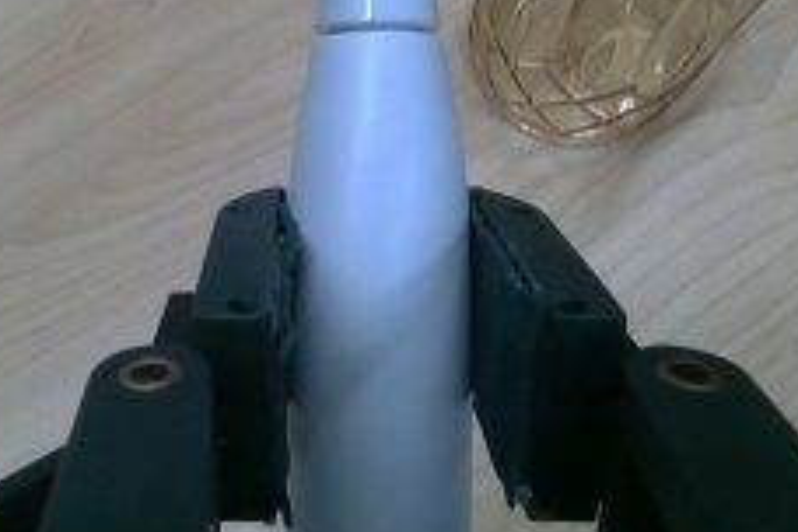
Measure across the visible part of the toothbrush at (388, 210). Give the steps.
Real span ≈ 2.2 cm
Endpoints: (292, 210), (467, 210)
Span in the image = 467 − 292 = 175 px
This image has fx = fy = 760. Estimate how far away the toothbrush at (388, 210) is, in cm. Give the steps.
Distance = focal length × real span / span in the image = 760 × 2.2 / 175 = 9.6 cm
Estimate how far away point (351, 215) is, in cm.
9.1
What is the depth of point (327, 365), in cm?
9.3
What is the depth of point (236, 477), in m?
0.08
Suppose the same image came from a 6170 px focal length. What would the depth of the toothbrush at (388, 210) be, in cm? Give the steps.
Distance = focal length × real span / span in the image = 6170 × 2.2 / 175 = 77.6 cm
